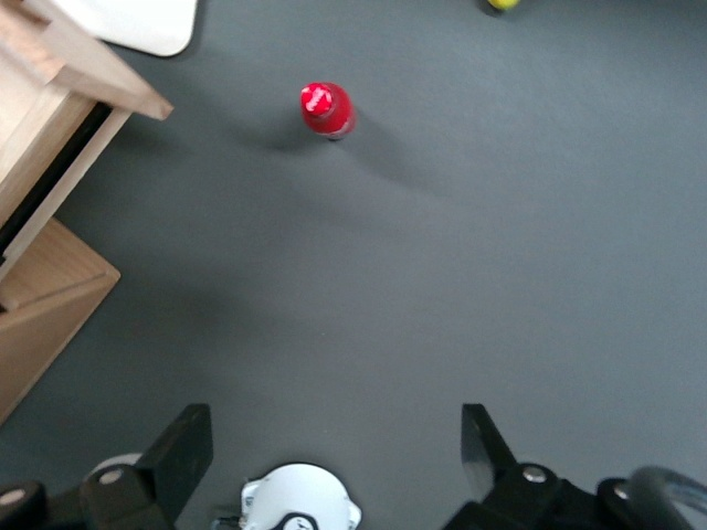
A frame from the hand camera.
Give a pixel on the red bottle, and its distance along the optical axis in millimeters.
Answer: [326, 108], 373 millimeters
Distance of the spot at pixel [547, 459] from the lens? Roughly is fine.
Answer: I'd say 665 millimeters.
